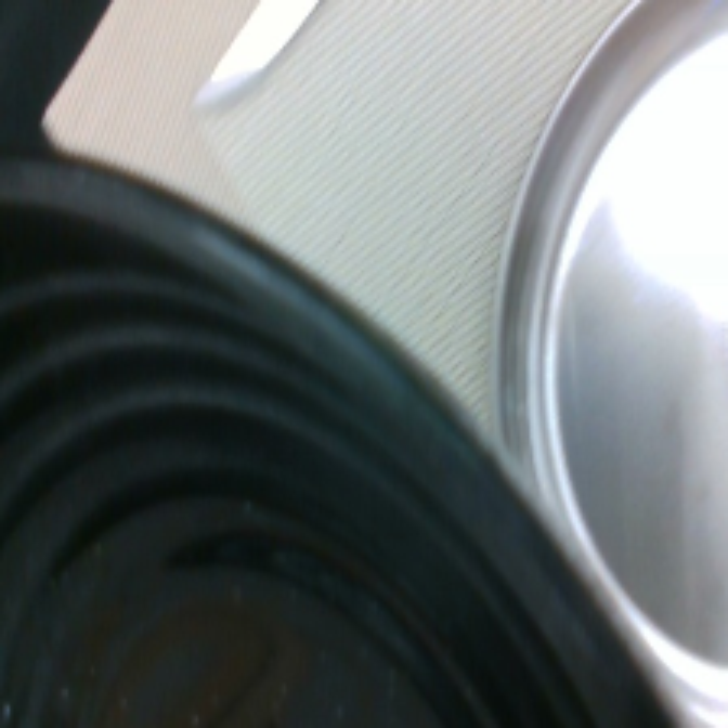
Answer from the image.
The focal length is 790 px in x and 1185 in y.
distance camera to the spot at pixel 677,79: 10.0 inches.
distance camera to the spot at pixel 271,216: 11.2 inches.
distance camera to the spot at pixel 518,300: 10.5 inches.
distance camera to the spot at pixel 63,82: 11.9 inches.
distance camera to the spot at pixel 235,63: 11.3 inches.
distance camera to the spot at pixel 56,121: 12.0 inches.
